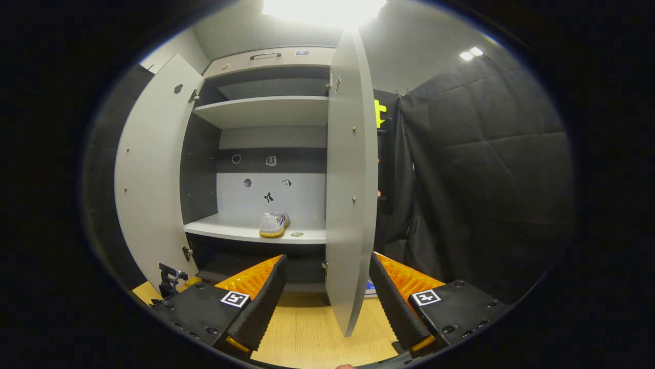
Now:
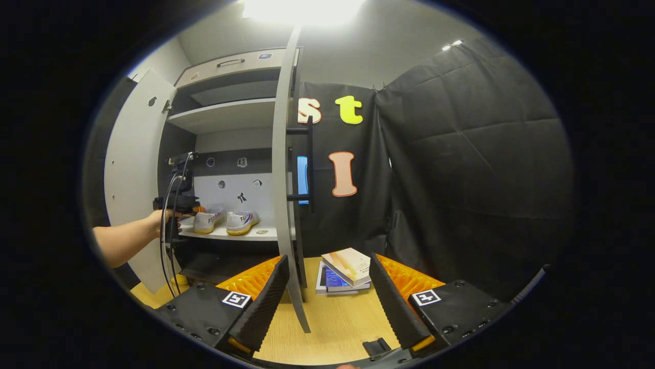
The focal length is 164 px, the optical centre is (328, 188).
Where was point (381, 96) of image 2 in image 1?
[405, 102]
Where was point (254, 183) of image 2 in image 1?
[283, 183]
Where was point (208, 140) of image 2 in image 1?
[233, 136]
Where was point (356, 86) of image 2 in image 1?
[381, 90]
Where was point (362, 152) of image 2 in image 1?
[387, 157]
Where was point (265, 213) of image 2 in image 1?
[294, 215]
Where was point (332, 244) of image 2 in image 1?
hidden
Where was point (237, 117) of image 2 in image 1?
[271, 114]
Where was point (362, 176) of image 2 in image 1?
[386, 181]
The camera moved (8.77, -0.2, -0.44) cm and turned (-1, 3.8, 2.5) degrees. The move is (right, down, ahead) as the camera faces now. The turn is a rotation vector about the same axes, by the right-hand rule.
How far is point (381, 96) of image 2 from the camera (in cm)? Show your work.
Same point in image 1: (405, 102)
Lens distortion: too large to triangulate
Depth by eye ~ 100.2 cm
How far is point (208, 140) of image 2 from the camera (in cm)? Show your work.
Same point in image 1: (233, 136)
Lens distortion: too large to triangulate
Depth by eye ~ 59.6 cm
